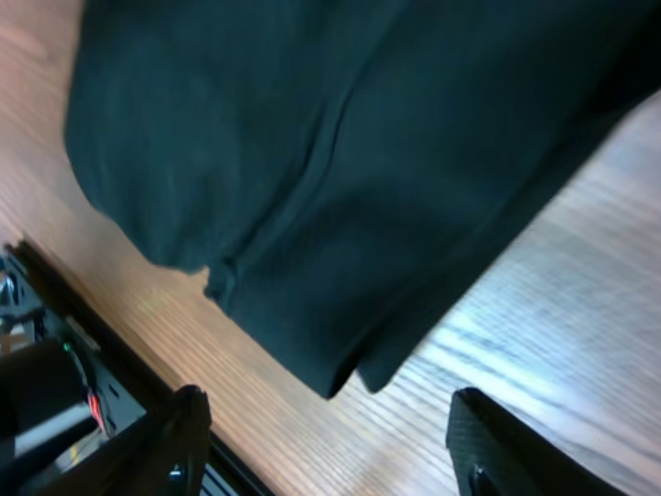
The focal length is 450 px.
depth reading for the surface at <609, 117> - 14.1 cm.
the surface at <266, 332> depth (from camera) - 25.0 cm.
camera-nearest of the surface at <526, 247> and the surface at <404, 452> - The surface at <526, 247>.
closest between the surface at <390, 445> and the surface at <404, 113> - The surface at <404, 113>.
